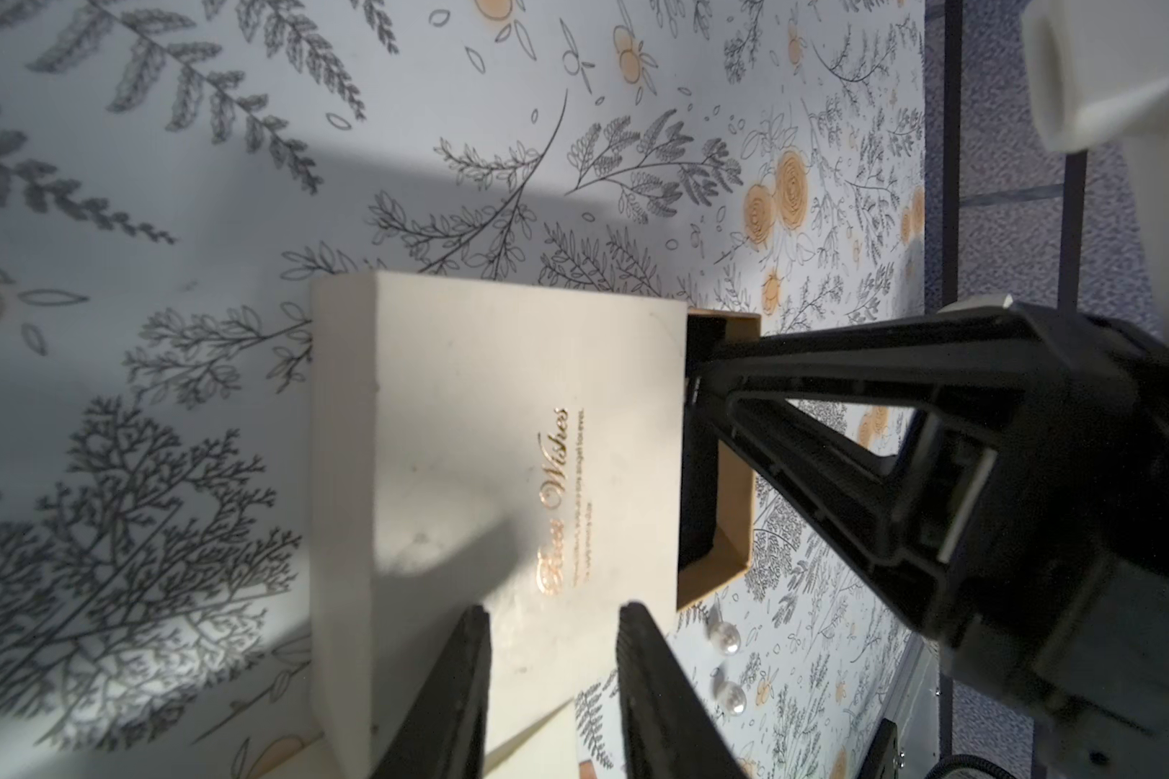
Q1. How far is the box seen at (x=499, y=399) located from the flowery table cloth seen at (x=168, y=117)?
[A] 17.8 centimetres
[B] 7.8 centimetres
[C] 26.9 centimetres
[D] 11.8 centimetres
A1. B

Q2. Tell me if the box seen at (x=499, y=399) would slide into a 5 centimetres opening without touching the sides.
[A] Yes
[B] No
A2. B

